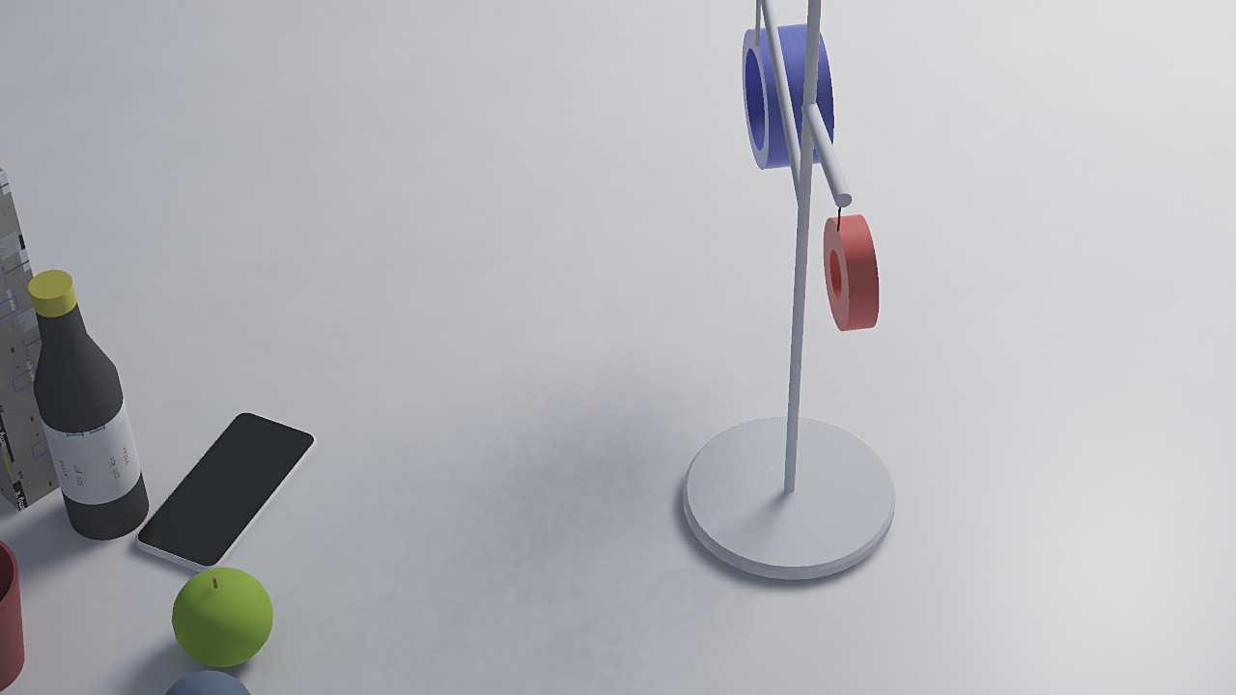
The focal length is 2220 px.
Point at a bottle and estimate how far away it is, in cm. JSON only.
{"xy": [84, 417], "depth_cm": 157.7}
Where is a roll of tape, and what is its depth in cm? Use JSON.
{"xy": [851, 272], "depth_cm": 135.6}
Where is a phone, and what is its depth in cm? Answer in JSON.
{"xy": [226, 492], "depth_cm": 168.7}
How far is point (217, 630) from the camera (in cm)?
153.3
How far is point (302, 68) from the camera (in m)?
2.09
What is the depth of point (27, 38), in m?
2.13
